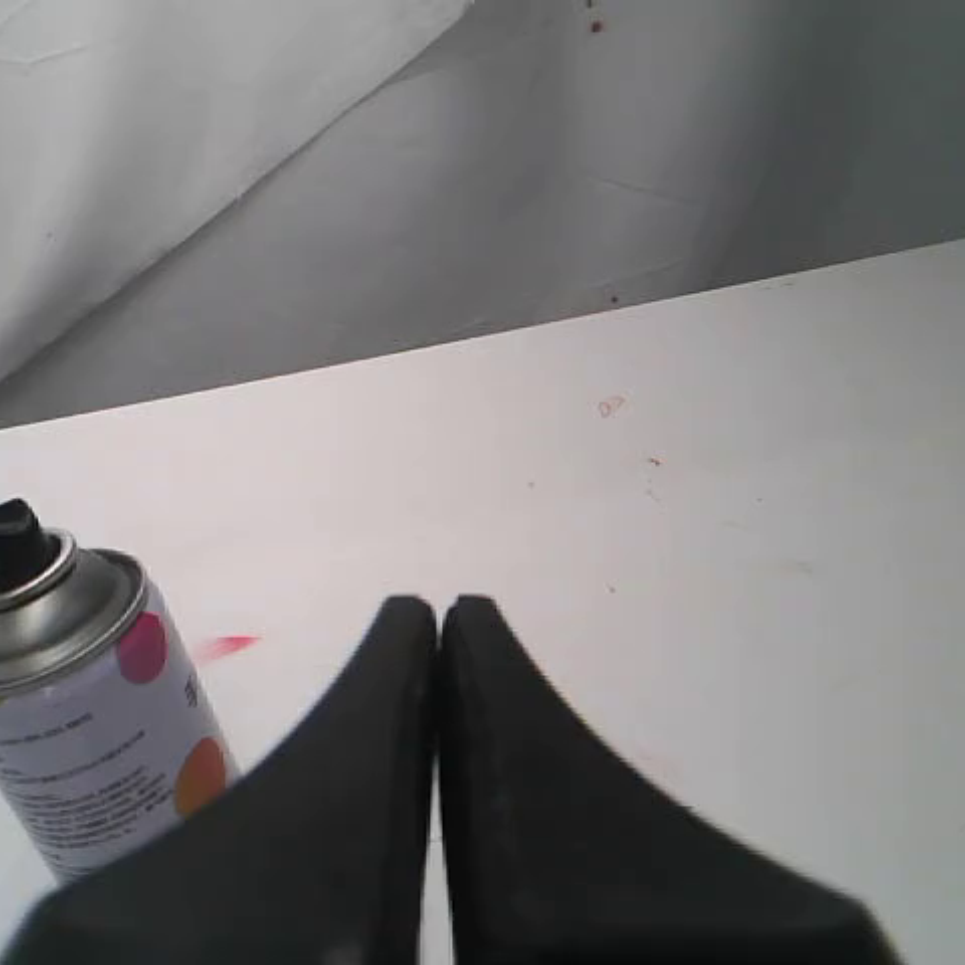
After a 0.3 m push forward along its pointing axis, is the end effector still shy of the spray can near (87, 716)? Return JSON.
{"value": false}
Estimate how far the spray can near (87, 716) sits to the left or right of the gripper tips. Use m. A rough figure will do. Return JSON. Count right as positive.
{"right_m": -0.09}
